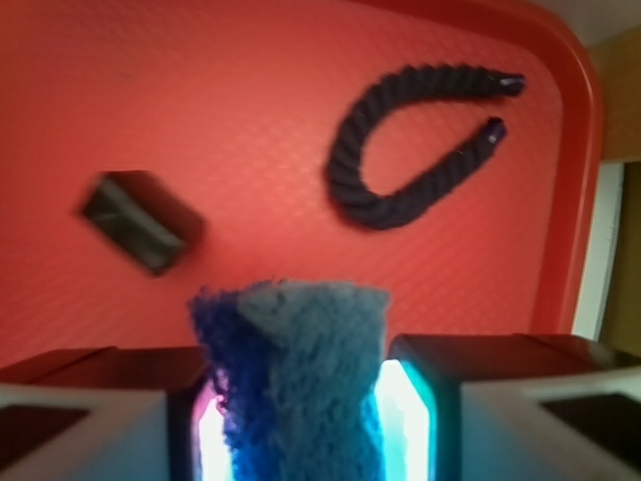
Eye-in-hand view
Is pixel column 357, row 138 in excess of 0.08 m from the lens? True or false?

True

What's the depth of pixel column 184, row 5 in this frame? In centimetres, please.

16.1 cm

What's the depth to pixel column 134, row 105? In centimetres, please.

16.1 cm

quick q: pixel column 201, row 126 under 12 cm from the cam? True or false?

False

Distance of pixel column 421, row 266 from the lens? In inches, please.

7.6 in

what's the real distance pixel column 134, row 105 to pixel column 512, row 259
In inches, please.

8.7 in

